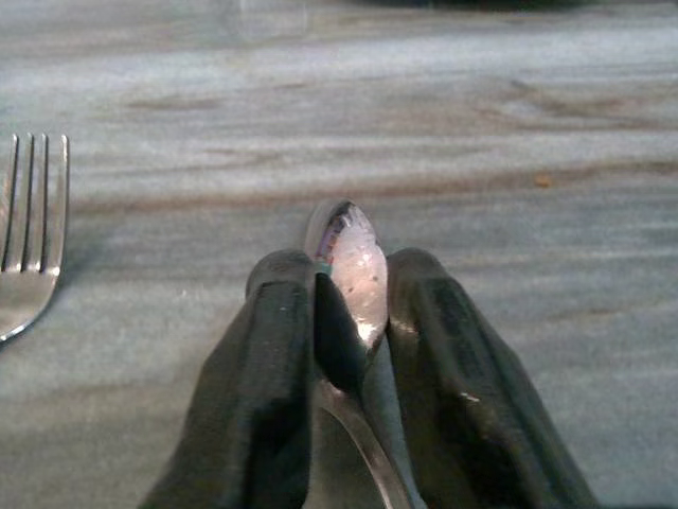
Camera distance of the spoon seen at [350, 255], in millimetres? About 117 millimetres.
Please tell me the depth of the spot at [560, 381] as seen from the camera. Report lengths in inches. Around 4 inches.
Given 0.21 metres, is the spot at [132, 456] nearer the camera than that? yes
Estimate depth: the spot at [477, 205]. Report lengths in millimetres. Around 152 millimetres.
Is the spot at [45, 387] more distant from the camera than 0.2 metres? no
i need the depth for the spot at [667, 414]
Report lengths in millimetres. Close to 103 millimetres.
